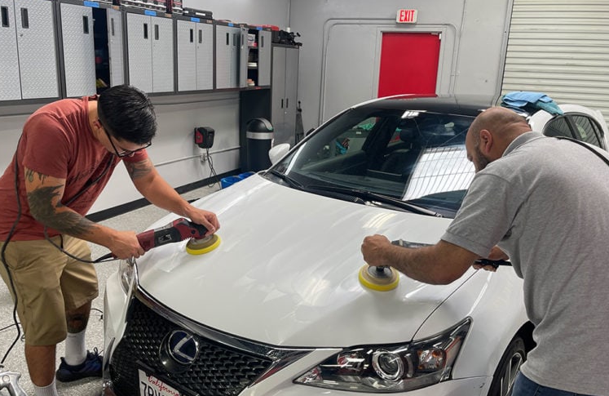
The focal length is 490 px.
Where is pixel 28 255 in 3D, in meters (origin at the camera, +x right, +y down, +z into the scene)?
(-1.09, 0.23, 1.93)

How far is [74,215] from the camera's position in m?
1.82

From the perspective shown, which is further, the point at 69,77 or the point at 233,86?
the point at 233,86

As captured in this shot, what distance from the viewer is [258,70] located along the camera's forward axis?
21.7 ft

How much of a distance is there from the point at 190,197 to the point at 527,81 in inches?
199

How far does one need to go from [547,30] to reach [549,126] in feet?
16.7

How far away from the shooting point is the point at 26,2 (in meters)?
3.62

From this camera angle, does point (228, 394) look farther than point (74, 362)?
No

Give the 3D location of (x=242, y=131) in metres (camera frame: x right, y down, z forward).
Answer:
(-0.92, -0.99, 7.24)

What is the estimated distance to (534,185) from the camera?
3.90 ft

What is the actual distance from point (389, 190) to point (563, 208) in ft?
3.88

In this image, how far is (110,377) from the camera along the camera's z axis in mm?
1803

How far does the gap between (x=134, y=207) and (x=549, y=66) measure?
19.5 ft

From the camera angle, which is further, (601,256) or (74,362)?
(74,362)

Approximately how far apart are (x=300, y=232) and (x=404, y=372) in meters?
0.74

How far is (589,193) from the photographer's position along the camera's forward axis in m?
1.16

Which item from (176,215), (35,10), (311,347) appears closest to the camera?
(311,347)

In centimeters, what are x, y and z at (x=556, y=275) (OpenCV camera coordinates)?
(62, 19, 120)

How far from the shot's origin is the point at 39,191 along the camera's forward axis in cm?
175

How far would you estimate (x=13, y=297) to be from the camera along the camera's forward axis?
202cm

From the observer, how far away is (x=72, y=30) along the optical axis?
4027 mm

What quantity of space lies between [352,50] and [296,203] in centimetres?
636

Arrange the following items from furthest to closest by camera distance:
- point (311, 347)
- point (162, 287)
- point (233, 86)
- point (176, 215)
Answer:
point (233, 86)
point (176, 215)
point (162, 287)
point (311, 347)
